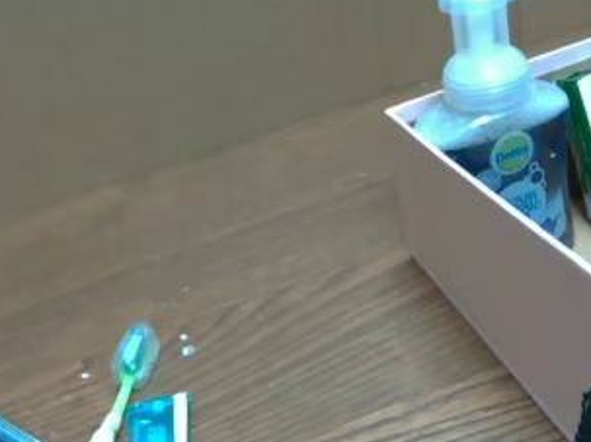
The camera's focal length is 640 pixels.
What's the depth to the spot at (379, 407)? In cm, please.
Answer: 31.2
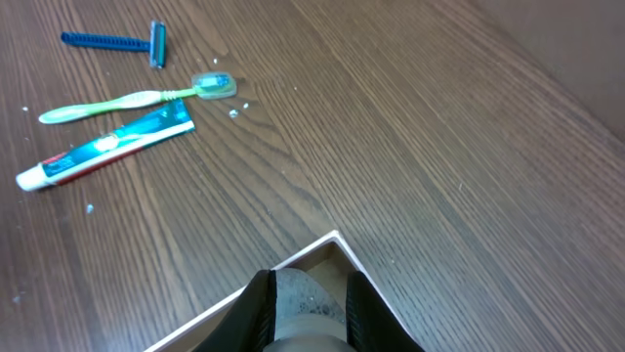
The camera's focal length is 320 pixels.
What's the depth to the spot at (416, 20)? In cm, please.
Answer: 33.5
